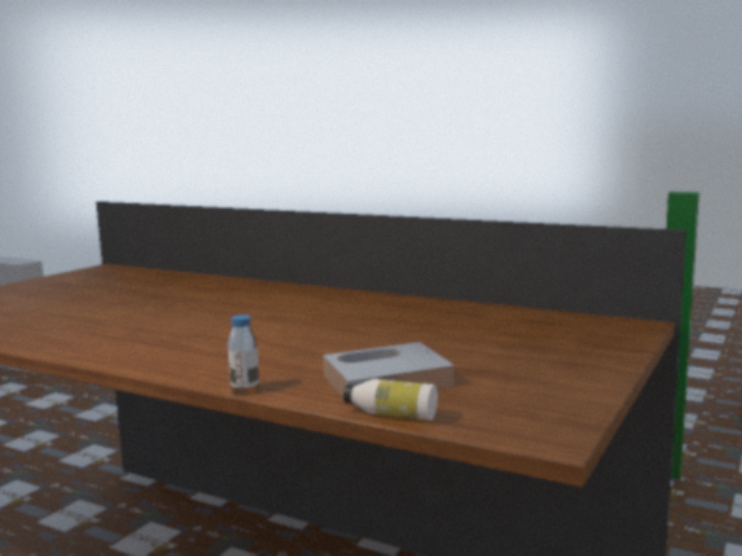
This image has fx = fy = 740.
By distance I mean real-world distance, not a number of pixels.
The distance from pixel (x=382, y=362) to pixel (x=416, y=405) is 18.9 centimeters.
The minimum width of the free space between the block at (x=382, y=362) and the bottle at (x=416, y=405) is 1.4 centimeters.
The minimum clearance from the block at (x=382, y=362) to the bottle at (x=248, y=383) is 11.7 centimeters.
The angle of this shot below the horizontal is 12°.
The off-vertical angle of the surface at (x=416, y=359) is 89°.
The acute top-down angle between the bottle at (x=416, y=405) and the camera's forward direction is 68°.
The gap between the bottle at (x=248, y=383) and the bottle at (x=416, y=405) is 17.4 centimeters.
